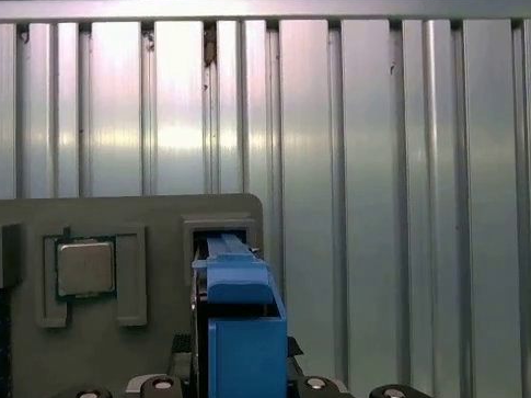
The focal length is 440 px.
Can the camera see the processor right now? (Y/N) Y
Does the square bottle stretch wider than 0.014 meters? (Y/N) I can't find the square bottle in this picture.
